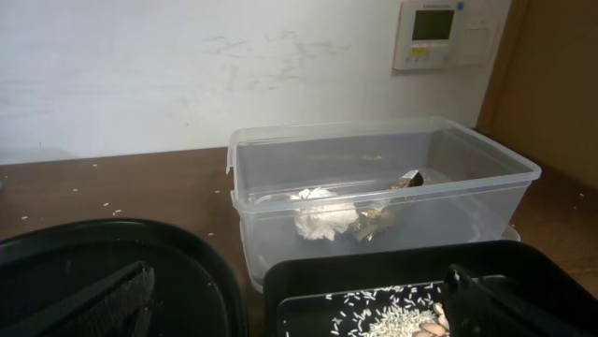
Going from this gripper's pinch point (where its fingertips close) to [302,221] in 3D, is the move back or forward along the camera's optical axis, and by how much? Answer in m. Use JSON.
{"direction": "forward", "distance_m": 0.192}

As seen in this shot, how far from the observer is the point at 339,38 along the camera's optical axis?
0.57 m

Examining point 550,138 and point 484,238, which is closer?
point 484,238

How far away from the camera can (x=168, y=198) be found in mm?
459

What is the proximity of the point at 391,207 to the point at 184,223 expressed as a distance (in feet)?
0.89

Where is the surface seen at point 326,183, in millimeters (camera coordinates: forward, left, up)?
(481, -48, -26)

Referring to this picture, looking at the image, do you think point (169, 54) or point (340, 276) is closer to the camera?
point (340, 276)

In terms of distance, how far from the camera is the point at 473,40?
626mm

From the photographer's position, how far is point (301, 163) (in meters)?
0.45

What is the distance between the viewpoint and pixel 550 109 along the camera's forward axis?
57.5cm

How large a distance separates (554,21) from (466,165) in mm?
386

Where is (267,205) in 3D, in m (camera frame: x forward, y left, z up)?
(0.271, 0.025, -0.034)

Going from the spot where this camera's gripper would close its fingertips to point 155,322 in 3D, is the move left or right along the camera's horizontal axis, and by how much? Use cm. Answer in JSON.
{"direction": "left", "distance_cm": 12.7}

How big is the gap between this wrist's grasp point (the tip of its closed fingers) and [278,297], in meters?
0.22

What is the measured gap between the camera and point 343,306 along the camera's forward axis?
29.0cm

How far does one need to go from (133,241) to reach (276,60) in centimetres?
38.9

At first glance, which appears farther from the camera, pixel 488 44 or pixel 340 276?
pixel 488 44

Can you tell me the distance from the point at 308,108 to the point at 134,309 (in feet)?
1.87

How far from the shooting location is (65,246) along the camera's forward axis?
36.1 cm

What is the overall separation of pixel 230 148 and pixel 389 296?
24.1 centimetres

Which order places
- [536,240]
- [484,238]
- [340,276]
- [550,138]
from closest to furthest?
[340,276], [484,238], [536,240], [550,138]

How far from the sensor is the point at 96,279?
1.036 feet

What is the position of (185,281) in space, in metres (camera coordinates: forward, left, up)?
(0.310, 0.114, -0.117)

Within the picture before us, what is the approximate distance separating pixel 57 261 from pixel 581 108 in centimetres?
81.8

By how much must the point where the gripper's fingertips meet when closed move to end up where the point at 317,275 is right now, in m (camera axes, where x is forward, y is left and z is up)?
(0.200, -0.021, -0.071)

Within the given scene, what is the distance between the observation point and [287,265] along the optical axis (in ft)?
0.94

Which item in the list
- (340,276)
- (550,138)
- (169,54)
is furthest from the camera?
(550,138)
